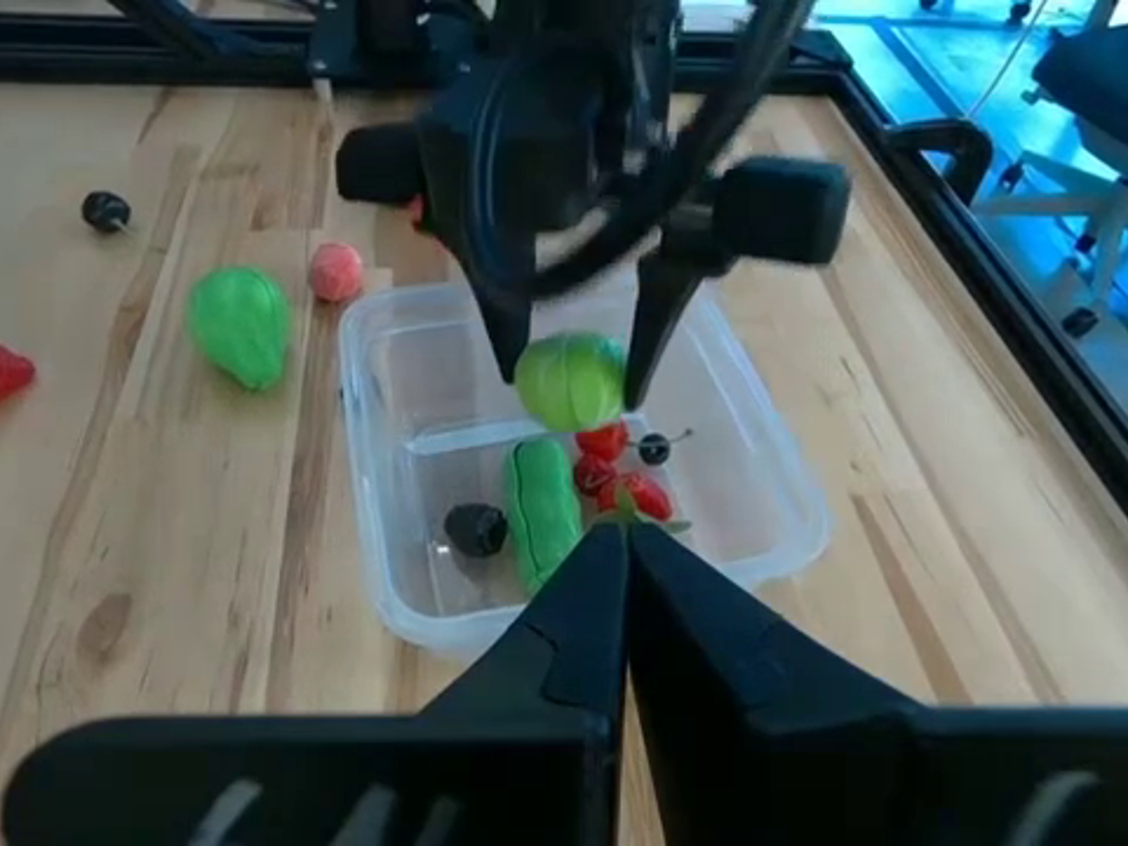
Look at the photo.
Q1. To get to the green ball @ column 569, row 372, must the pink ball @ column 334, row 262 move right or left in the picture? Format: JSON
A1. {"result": "right"}

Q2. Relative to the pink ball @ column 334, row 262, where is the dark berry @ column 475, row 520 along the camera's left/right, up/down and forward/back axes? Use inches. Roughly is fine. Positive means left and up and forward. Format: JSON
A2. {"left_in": -3, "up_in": -5, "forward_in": -4}

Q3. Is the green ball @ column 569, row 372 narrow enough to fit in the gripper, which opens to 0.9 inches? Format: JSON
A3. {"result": false}

